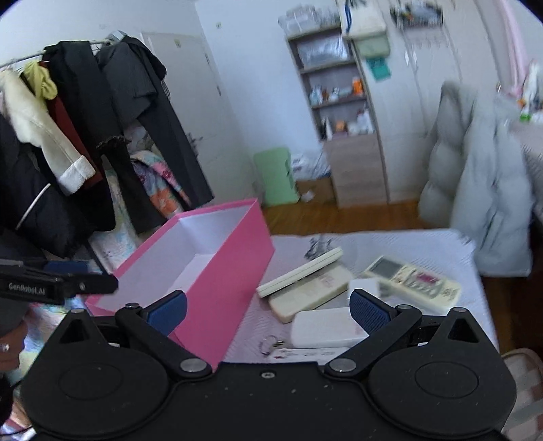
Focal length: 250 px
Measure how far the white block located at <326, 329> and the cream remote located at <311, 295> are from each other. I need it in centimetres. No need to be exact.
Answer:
7cm.
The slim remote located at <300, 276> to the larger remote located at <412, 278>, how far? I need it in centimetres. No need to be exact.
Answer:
16cm.
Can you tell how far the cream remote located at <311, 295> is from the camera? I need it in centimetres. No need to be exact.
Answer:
34cm.
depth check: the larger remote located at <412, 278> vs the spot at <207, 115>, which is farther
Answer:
The spot at <207, 115>.
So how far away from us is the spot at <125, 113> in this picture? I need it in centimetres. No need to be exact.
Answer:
89cm.
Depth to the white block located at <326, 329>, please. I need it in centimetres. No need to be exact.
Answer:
28cm.
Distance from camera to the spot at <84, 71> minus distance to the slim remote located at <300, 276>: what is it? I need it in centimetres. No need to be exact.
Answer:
32cm.
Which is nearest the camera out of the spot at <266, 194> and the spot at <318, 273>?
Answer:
The spot at <318, 273>.
